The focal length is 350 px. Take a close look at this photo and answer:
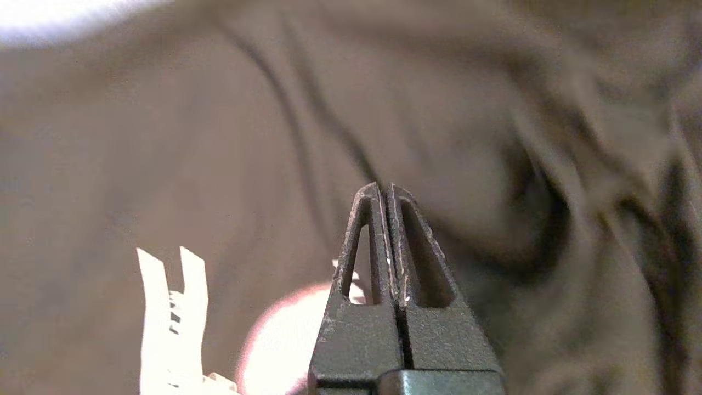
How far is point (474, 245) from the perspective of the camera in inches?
6.94

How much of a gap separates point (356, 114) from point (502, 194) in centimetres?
8.4

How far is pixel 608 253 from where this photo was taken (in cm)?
16.2

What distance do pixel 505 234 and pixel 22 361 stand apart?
0.32m

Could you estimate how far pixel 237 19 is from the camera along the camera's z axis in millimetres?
202

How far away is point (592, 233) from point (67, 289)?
0.31 meters

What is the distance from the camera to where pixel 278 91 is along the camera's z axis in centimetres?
19.9

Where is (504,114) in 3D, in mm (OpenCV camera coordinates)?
(72, -39, 167)

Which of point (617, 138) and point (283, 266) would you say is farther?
point (283, 266)

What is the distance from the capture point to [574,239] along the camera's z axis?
0.541 feet

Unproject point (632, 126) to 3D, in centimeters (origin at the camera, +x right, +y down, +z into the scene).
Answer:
(12.1, -3.1, 15.1)

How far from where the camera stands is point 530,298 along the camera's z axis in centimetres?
17.1

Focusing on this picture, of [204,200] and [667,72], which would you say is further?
[204,200]

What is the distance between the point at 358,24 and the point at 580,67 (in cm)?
10.6

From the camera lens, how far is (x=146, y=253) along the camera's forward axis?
225 mm

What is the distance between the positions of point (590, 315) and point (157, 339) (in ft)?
0.81

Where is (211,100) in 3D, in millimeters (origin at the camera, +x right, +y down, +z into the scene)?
(-85, -58, 211)

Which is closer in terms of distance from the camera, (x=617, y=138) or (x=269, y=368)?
(x=617, y=138)

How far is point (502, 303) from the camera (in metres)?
0.17

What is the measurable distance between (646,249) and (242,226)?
0.21 metres

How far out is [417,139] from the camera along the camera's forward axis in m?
0.18
